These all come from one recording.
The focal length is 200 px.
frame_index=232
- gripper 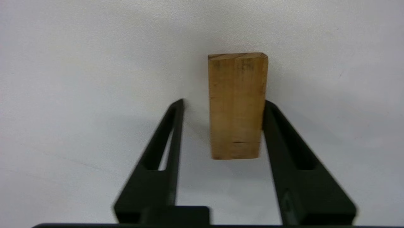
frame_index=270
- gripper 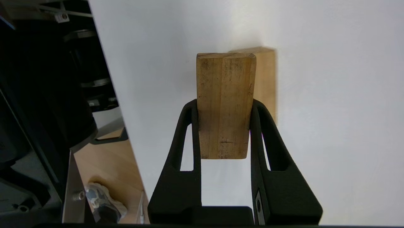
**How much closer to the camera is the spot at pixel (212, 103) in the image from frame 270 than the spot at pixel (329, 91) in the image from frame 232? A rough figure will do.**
21 millimetres

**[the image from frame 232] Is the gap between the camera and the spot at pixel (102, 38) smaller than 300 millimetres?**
yes

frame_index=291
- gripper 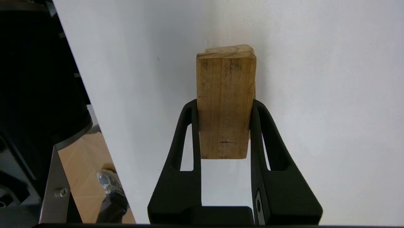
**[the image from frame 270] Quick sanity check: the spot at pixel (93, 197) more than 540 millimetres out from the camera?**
yes

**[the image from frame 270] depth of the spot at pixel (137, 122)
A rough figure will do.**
199 millimetres

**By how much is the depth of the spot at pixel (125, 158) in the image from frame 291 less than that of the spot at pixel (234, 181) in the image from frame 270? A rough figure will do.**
38 millimetres

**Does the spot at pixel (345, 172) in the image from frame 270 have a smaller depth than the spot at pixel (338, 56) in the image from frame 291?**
no

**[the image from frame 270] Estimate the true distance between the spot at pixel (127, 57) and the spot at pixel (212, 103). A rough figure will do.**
105 millimetres

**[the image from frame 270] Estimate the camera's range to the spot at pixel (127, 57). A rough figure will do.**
180 millimetres

